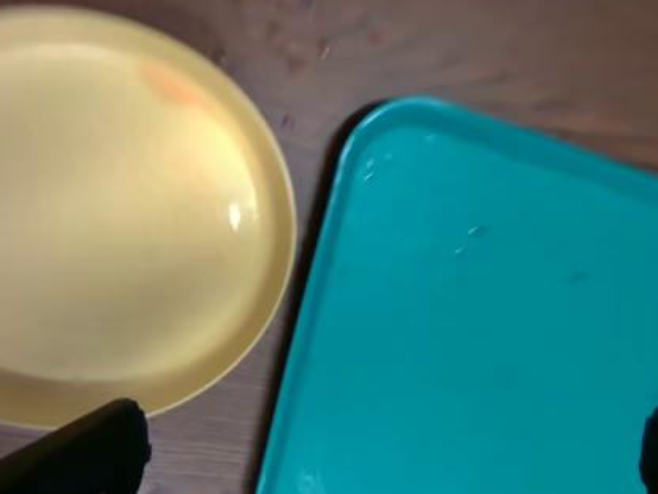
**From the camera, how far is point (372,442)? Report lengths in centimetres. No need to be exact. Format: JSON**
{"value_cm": 32}

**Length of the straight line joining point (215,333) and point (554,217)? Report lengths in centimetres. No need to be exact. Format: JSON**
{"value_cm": 22}

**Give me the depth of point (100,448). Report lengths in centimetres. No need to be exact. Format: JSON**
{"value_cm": 9}

